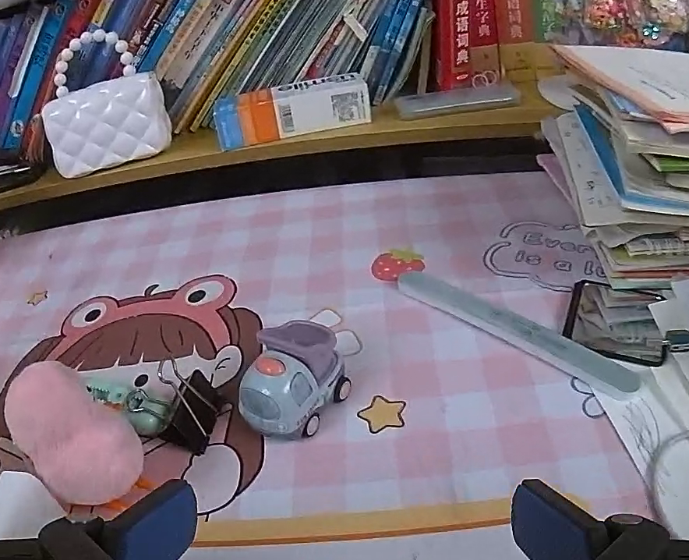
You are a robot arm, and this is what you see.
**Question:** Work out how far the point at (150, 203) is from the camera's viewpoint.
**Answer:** 59.0 cm

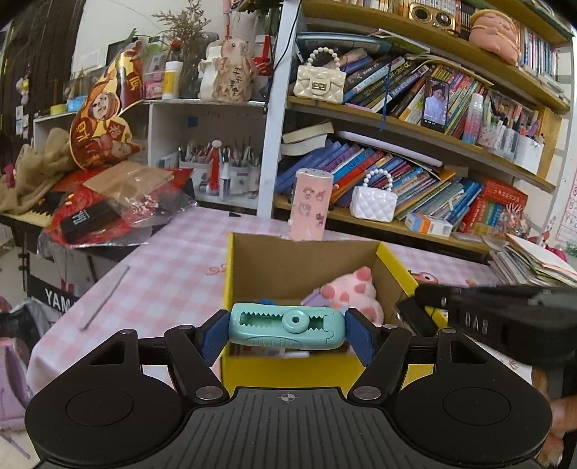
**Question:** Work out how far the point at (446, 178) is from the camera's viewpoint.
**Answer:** 69.1 cm

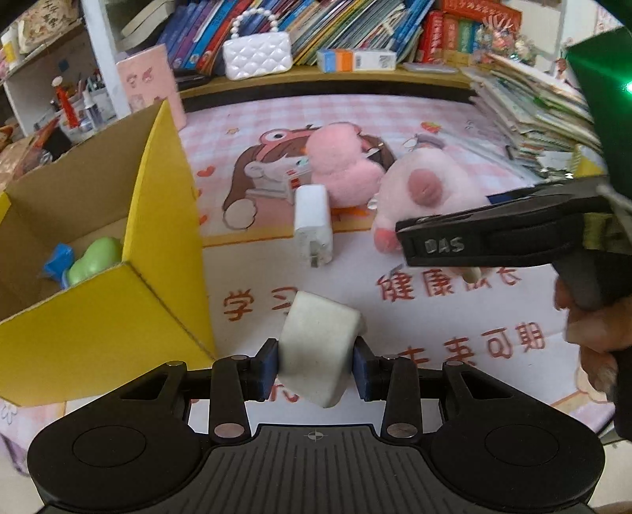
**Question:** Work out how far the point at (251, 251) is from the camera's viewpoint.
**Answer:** 25.6 cm

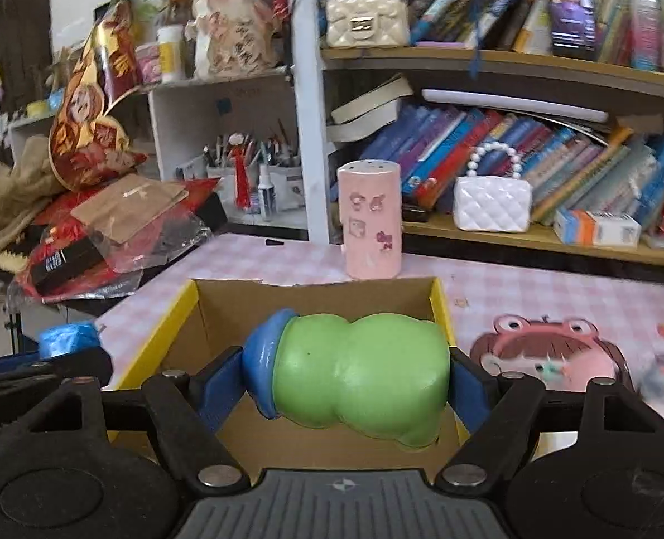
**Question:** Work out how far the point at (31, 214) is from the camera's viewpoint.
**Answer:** 85.9 cm

